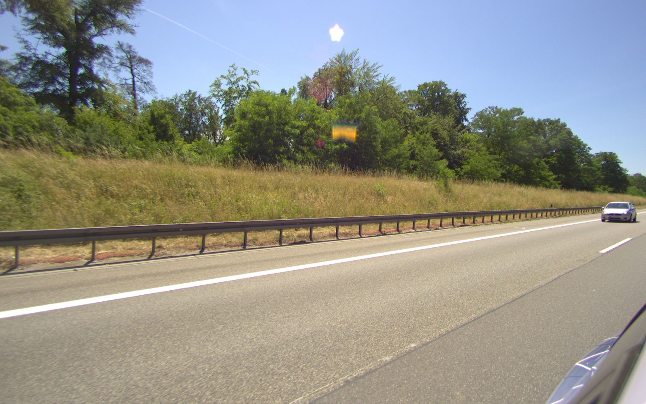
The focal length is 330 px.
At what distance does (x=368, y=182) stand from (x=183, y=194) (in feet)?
36.6

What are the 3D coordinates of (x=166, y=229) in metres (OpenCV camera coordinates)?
(-4.06, 0.79, 8.89)

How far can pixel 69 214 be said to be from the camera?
950 cm

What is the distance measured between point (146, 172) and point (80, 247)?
455 centimetres

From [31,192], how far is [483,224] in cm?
2122

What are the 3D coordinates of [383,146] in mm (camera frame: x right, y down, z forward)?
(6473, -4994, 33639)

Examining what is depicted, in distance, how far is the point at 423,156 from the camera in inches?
1576

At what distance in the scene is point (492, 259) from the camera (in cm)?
839

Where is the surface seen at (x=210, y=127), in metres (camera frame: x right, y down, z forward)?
(-22.68, -14.15, 69.68)

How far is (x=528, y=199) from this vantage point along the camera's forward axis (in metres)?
33.8

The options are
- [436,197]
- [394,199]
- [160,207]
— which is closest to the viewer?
[160,207]

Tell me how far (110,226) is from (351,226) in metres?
9.37

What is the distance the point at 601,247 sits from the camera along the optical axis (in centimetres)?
1049

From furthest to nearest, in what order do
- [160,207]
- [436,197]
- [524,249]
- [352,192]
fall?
[436,197], [352,192], [160,207], [524,249]

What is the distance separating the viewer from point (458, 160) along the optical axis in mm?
50916

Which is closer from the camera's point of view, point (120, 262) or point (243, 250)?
point (120, 262)

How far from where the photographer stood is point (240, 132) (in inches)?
976

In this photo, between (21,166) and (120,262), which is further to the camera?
(21,166)

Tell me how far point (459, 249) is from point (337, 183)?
29.2 ft

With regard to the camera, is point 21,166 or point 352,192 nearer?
point 21,166

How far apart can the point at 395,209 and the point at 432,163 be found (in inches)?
1007

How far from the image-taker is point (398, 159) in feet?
115

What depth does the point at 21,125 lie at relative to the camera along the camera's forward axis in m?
21.8
